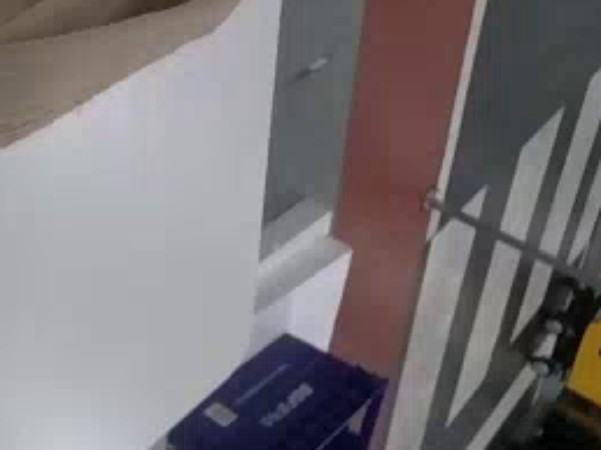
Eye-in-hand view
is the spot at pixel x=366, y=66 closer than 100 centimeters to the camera No.
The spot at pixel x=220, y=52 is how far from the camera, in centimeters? 69.1 centimeters.
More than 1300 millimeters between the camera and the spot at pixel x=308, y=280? Yes.
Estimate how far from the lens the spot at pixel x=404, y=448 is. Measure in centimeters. 548.1 centimeters.
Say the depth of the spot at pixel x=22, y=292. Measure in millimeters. 628 millimeters.
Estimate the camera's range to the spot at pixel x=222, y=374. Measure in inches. 37.8 inches.
